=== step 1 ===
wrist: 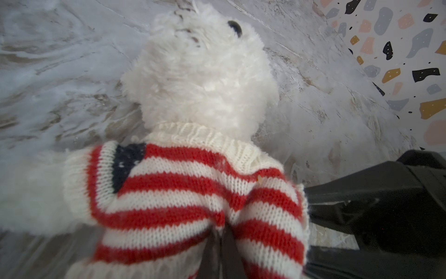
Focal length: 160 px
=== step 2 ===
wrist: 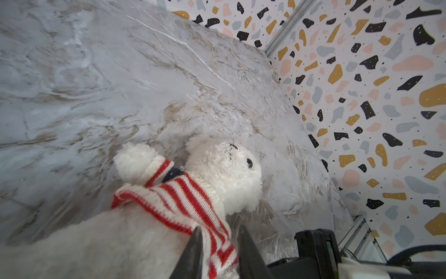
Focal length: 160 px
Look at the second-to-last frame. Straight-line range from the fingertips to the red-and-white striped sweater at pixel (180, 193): 3.7 cm.
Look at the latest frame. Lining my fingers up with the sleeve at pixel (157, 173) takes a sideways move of 7.5 cm to the left.
